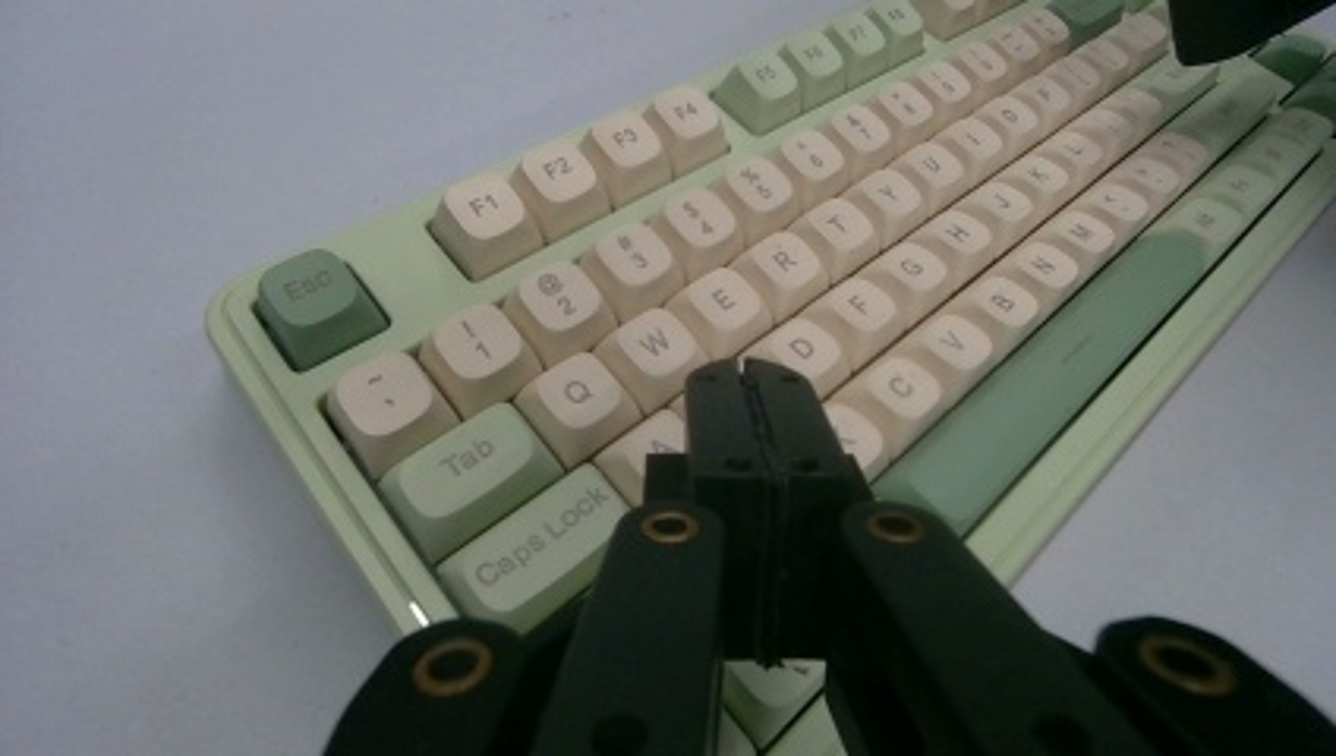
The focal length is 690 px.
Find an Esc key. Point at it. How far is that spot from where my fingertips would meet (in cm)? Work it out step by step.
Where the fingertips would meet: pixel (726, 424), depth: about 11.4 cm
Esc key: pixel (319, 307), depth: about 12.6 cm
Forward = object depth - fingertip depth = 12.6 - 11.4 = 1.2 cm
Right of the fingertips: about -7.4 cm
Down from the fingertips: about -2.1 cm
Straight-line distance = sqrt(forward^2 + right^2 + down^2) = sqrt(1.2^2 + (-7.4)^2 + (-2.1)^2) = 7.8 cm
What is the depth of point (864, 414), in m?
0.13
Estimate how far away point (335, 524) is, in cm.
11.6
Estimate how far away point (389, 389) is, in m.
0.12
